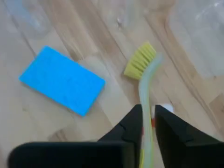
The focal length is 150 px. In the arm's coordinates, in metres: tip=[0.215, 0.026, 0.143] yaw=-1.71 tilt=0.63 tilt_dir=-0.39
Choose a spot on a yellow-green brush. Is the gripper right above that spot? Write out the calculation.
Yellow-green brush: pixel (143, 89)
Where the gripper would land: (123, 118)
Offset right in the image: about 0.034 m
Offset up in the image: about 0.051 m
Image right, in the arm's axes = (cos(yaw), sin(yaw)) = (cos(-1.71), sin(-1.71)) = (-0.139, -0.990)
Image up, in the arm's axes = (-sin(yaw), cos(yaw)) = (0.990, -0.139)
Move = offset right * image right + offset up * image up = 0.034 * (-0.139, -0.990) + 0.051 * (0.990, -0.139) = (0.046, -0.041) m
Target = tip + move = (0.215, 0.026) + (0.046, -0.041) = (0.261, -0.015) m
Length of the move = sqrt(0.046^2 + (-0.041)^2) = 0.062 m
Lined up (within 0.02 m)? 0.062 >= 0.02, so no
